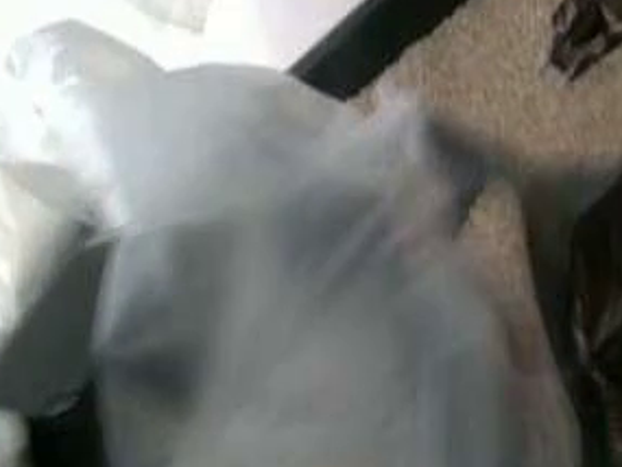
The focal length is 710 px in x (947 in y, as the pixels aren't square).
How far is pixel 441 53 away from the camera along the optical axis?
0.499 metres

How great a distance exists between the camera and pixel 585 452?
0.102 m

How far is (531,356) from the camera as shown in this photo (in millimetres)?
103

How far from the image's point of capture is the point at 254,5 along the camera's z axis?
50.0 cm

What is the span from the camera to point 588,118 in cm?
40.2

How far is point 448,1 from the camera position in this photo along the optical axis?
1.612 ft
